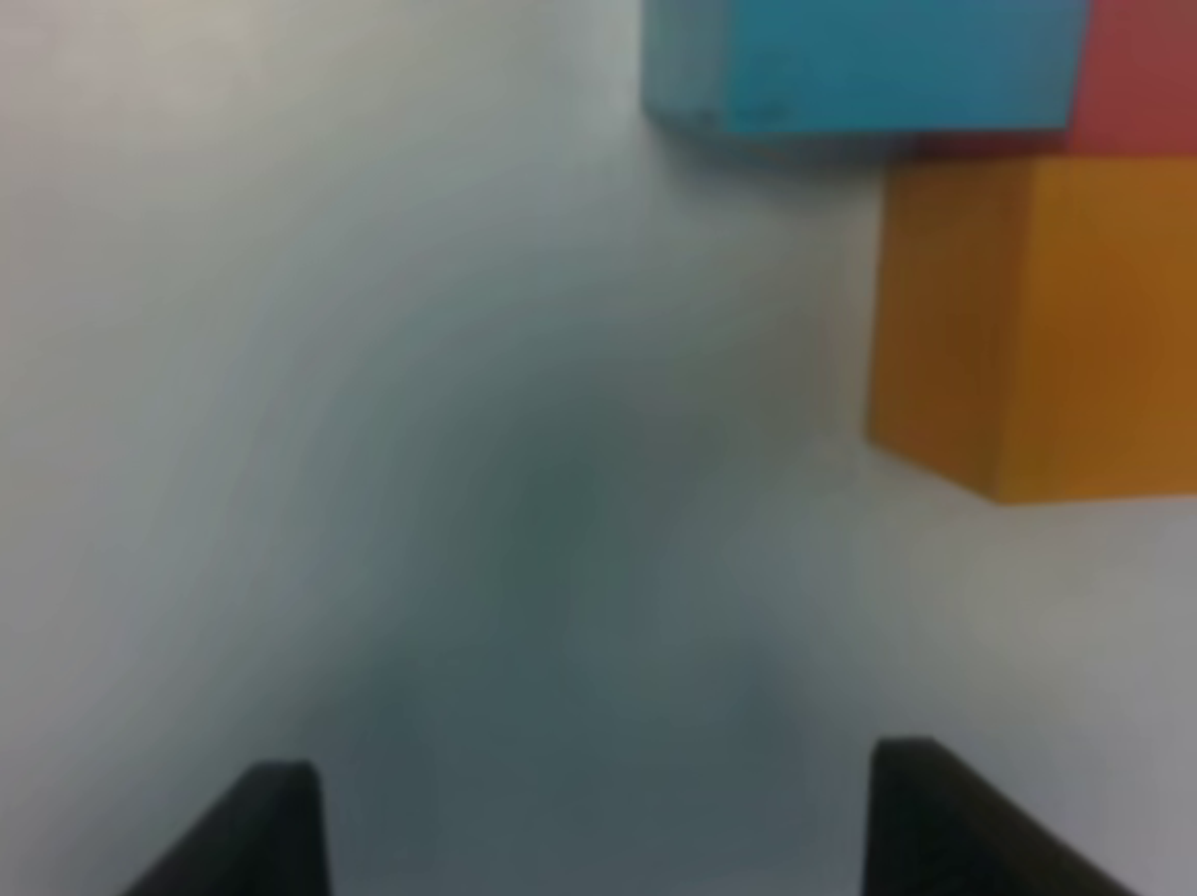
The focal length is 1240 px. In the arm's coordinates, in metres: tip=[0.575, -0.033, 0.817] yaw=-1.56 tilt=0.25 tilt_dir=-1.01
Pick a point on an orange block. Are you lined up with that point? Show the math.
Orange block: pixel (1035, 369)
Where the gripper would land: (465, 587)
Error right in the picture ≈ 0.060 m
Error up in the picture ≈ 0.037 m
Picture right, in the arm's axes = (cos(yaw), sin(yaw)) = (cos(-1.56), sin(-1.56)) = (0.011, -1.000)
Picture up, in the arm's axes = (-sin(yaw), cos(yaw)) = (1.000, 0.011)
Move = error right * picture right + error up * picture up = 0.060 * (0.011, -1.000) + 0.037 * (1.000, 0.011) = (0.038, -0.060) m
New position = tip + move = (0.575, -0.033) + (0.038, -0.060) = (0.613, -0.093) m
Distance to move = sqrt(0.038^2 + (-0.060)^2) = 0.071 m
Lined up (within 0.02 m)? 0.071 >= 0.02, so no
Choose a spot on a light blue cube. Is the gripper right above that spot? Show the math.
Light blue cube: pixel (732, 66)
Where the gripper would land: (465, 587)
Error right in the picture ≈ 0.023 m
Error up in the picture ≈ 0.071 m
Picture right, in the arm's axes = (cos(yaw), sin(yaw)) = (cos(-1.56), sin(-1.56)) = (0.011, -1.000)
Picture up, in the arm's axes = (-sin(yaw), cos(yaw)) = (1.000, 0.011)
Move = error right * picture right + error up * picture up = 0.023 * (0.011, -1.000) + 0.071 * (1.000, 0.011) = (0.071, -0.022) m
New position = tip + move = (0.575, -0.033) + (0.071, -0.022) = (0.646, -0.055) m
Distance to move = sqrt(0.071^2 + (-0.022)^2) = 0.074 m
Lined up (within 0.02 m)? 0.074 >= 0.02, so no
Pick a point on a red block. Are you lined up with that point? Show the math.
Red block: pixel (1136, 108)
Where the gripper would land: (465, 587)
Error right in the picture ≈ 0.069 m
Error up in the picture ≈ 0.066 m
Picture right, in the arm's axes = (cos(yaw), sin(yaw)) = (cos(-1.56), sin(-1.56)) = (0.011, -1.000)
Picture up, in the arm's axes = (-sin(yaw), cos(yaw)) = (1.000, 0.011)
Move = error right * picture right + error up * picture up = 0.069 * (0.011, -1.000) + 0.066 * (1.000, 0.011) = (0.067, -0.068) m
New position = tip + move = (0.575, -0.033) + (0.067, -0.068) = (0.642, -0.101) m
Distance to move = sqrt(0.067^2 + (-0.068)^2) = 0.095 m
Lined up (within 0.02 m)? 0.095 >= 0.02, so no
